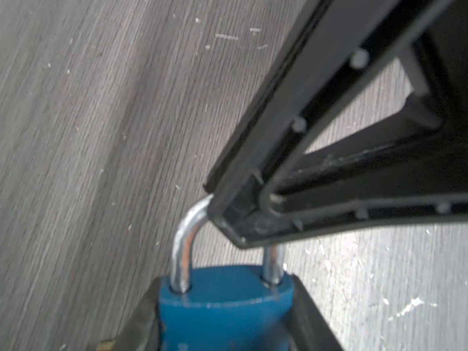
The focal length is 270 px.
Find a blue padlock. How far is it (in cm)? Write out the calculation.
Location: (225, 315)
Edge pixels: (160, 294), (293, 294)
Size in the image = 293 - 160 = 133 px
Physical size ≈ 3.8 cm
Distance = focal length · physical size / size in the image = 270 · 3.8 / 133 = 7.7 cm
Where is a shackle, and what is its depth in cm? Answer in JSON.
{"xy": [194, 220], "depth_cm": 7.2}
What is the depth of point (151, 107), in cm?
18.7
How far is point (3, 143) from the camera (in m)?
0.178
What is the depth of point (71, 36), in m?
0.196
